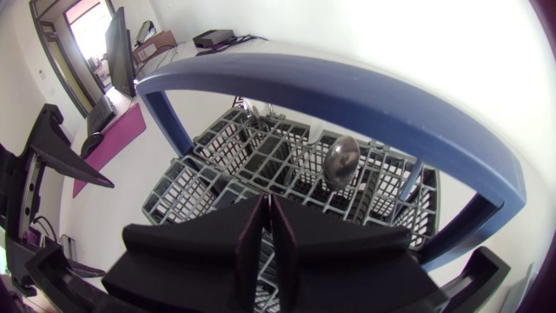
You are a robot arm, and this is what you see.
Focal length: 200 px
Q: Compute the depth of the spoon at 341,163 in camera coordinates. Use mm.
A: Roughly 109mm
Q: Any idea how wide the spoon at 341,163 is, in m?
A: Roughly 0.020m
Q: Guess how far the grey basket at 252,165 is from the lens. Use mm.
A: Roughly 159mm
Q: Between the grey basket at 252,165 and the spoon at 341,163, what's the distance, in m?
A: Roughly 0.076m
